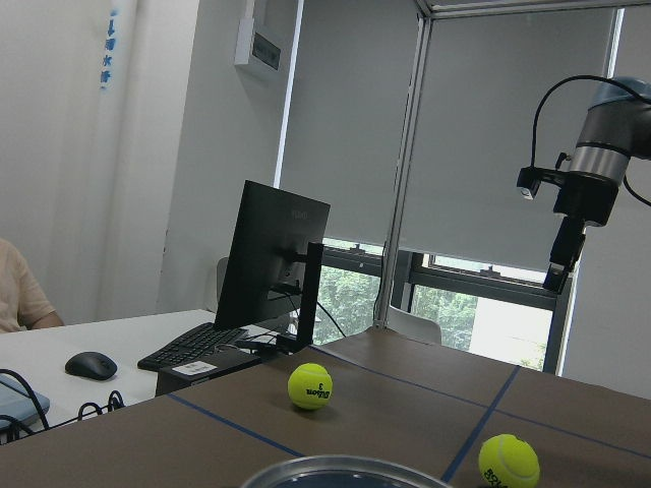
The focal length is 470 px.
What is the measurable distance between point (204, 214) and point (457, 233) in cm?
132.3

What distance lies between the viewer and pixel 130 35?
231.1 cm

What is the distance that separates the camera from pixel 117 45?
227.2 centimetres

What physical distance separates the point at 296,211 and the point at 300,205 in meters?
0.023

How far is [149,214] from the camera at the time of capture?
229.6 cm

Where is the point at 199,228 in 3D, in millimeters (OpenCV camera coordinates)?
(-648, -92, 2434)

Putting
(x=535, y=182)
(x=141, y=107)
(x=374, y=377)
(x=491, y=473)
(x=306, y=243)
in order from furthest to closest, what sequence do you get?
(x=141, y=107)
(x=306, y=243)
(x=374, y=377)
(x=535, y=182)
(x=491, y=473)

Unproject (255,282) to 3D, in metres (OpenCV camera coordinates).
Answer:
(-0.156, 0.081, 1.060)

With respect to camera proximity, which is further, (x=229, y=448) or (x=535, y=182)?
(x=535, y=182)

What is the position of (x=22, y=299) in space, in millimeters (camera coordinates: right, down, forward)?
(-929, 164, 1444)

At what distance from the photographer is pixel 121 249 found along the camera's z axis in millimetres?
2366

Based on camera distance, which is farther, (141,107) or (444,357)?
(141,107)

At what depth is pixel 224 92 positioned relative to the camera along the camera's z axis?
244.6cm

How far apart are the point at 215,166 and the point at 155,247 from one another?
1.723 ft

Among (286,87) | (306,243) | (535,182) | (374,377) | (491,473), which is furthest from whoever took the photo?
(286,87)

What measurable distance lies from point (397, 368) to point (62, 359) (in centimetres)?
73.2

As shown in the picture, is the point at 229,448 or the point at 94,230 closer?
the point at 229,448

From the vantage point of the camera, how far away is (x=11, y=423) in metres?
0.587

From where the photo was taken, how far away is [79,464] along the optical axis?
49.2 cm

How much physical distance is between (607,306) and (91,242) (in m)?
2.475

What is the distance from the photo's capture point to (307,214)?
1255 mm

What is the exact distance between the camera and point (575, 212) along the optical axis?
67.0 cm

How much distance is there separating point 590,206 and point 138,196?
211.2 cm
